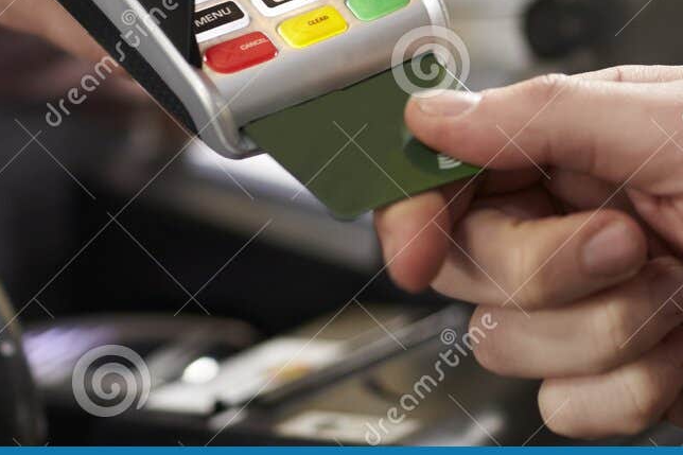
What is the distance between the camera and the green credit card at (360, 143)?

0.547 meters

